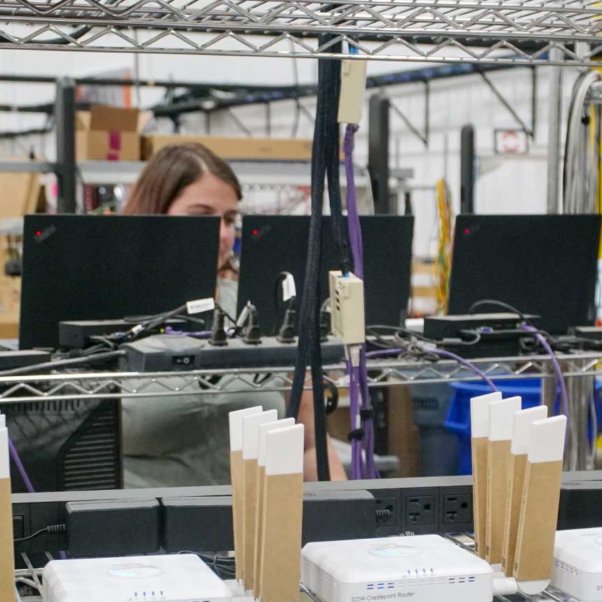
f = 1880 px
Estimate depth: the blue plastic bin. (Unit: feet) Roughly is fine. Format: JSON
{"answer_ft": 13}
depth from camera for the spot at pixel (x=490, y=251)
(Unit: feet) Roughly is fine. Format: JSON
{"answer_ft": 10}
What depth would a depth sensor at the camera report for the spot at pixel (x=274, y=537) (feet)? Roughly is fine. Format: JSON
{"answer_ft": 6}
